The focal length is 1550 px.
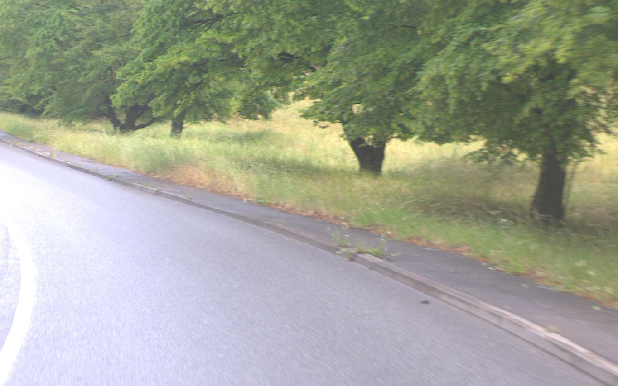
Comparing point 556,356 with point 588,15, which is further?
point 588,15

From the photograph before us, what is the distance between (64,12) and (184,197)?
38686mm

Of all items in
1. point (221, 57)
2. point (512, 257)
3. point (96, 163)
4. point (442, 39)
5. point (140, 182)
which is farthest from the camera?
point (96, 163)

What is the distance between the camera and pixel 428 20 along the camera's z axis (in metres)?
24.9

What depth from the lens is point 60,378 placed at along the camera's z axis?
979cm

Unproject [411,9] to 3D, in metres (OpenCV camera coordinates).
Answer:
(1.66, -2.96, 25.15)

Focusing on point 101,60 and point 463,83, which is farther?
point 101,60

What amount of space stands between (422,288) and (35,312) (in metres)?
4.11

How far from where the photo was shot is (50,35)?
2672 inches

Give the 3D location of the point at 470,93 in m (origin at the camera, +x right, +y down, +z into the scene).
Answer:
(2.26, -1.38, 21.78)

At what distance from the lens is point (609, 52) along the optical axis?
45.6 ft

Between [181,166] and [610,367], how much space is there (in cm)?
3042

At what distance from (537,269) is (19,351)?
7084mm

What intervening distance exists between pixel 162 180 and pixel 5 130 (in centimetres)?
4210

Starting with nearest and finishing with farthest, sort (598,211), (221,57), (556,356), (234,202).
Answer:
1. (556,356)
2. (234,202)
3. (598,211)
4. (221,57)

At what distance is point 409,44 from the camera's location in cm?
2467

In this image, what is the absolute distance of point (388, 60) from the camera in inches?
966

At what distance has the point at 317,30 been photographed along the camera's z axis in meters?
24.7

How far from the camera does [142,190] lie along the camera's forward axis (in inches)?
1334

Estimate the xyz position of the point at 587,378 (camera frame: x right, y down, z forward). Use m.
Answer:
(1.80, 1.19, 10.11)

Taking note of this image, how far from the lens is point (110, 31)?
220ft

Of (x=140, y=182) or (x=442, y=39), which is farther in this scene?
(x=140, y=182)

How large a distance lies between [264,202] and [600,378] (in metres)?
20.3
